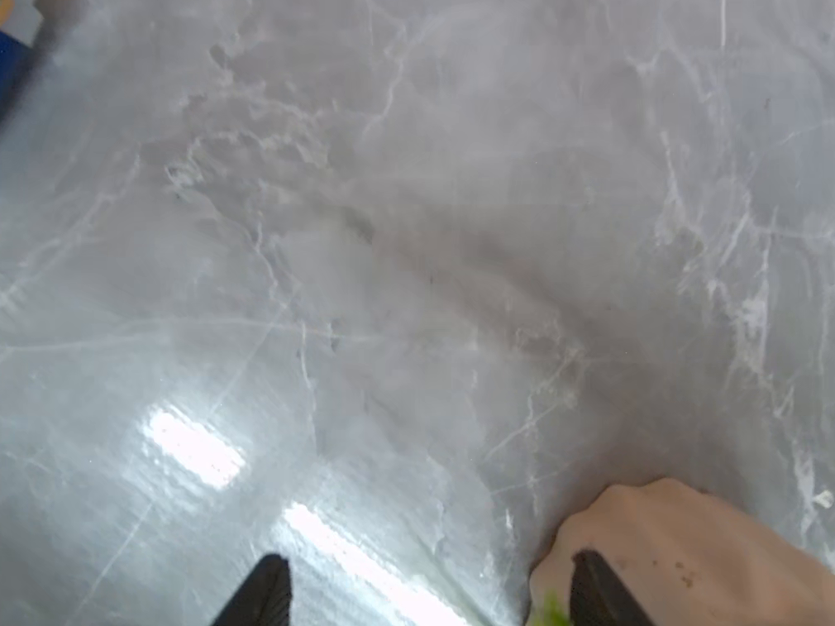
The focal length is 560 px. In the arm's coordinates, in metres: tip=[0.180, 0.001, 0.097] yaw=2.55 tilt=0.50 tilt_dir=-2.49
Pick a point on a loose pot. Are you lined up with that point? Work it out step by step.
Loose pot: pixel (713, 580)
Where the gripper would land: (390, 435)
Error right in the picture ≈ 0.072 m
Error up in the picture ≈ -0.020 m
Picture right, in the arm's axes = (cos(yaw), sin(yaw)) = (cos(2.55), sin(2.55)) = (-0.830, 0.558)
Picture up, in the arm's axes = (-sin(yaw), cos(yaw)) = (-0.558, -0.830)
Move = error right × picture right + error up × picture up = 0.072 × (-0.830, 0.558) + (-0.020) × (-0.558, -0.830) = (-0.049, 0.057) m
Goal = tip + move = (0.180, 0.001) + (-0.049, 0.057) = (0.131, 0.058) m
Distance to move = √((-0.049)² + 0.057²) = 0.075 m
Lined up (within 0.02 m)? 0.075 ≥ 0.02, so no
